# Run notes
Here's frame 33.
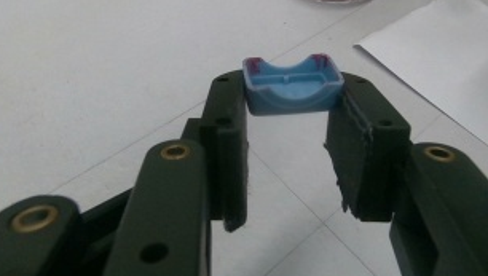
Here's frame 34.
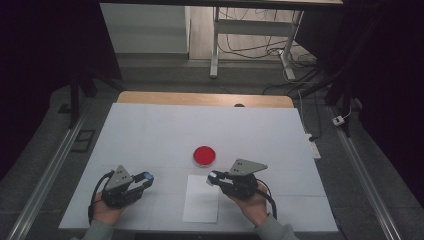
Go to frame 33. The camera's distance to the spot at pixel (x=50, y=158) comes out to 17.1 centimeters.
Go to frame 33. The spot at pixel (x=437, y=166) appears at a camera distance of 7.1 centimeters.
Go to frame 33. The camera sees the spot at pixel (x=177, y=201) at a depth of 6.4 centimeters.
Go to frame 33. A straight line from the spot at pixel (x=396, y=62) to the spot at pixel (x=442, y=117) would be 4.4 centimeters long.
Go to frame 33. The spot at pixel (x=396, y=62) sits 20.4 centimeters from the camera.
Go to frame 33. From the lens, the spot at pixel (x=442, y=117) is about 18.1 centimeters away.
